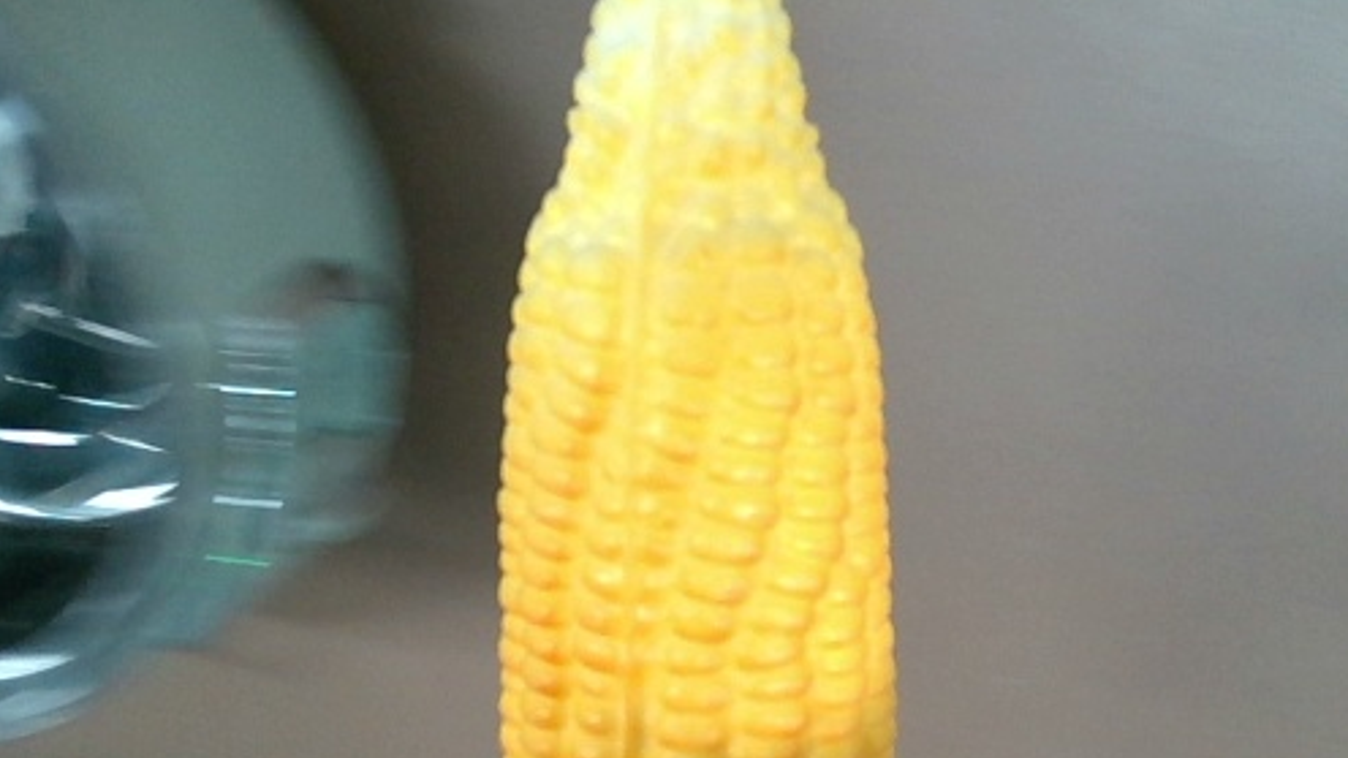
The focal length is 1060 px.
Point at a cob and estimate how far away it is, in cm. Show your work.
Position in the image: (699, 645)
Edges: (500, 505), (884, 497)
Size in the image = sqrt((884 - 500)^2 + (505 - 497)^2) = 384 px
Real size ≈ 4.2 cm
Depth = focal length * real size / size in the image = 1060 * 4.2 / 384 = 11.6 cm
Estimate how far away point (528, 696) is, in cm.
11.7
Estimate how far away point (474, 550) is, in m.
0.411
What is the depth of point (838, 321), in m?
0.108
